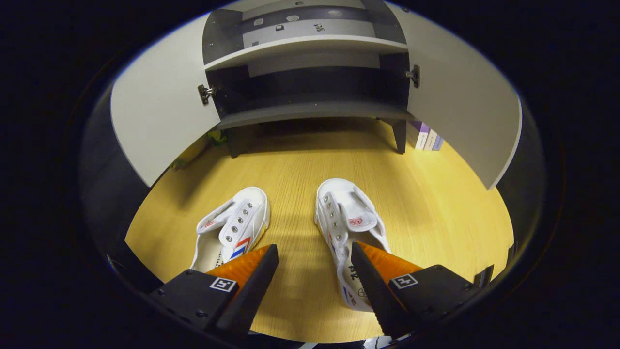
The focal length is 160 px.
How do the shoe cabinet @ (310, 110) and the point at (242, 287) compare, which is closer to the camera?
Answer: the point at (242, 287)
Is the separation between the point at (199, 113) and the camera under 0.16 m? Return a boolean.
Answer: false
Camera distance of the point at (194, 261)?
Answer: roughly 129 mm
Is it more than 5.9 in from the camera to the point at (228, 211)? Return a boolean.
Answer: true
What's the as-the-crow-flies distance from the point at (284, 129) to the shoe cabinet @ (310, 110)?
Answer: roughly 243 mm
